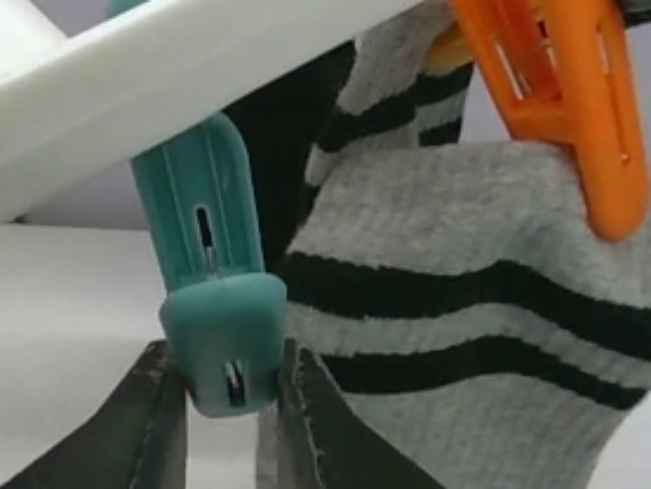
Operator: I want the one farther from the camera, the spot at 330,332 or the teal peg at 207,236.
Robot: The spot at 330,332
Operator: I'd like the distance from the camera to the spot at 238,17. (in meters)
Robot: ~0.101 metres
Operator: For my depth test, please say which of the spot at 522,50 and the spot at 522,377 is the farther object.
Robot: The spot at 522,377
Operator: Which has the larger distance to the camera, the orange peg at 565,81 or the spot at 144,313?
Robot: The spot at 144,313
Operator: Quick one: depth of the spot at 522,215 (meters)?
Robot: ~0.166 metres
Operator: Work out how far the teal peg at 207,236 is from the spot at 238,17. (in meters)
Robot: ~0.036 metres
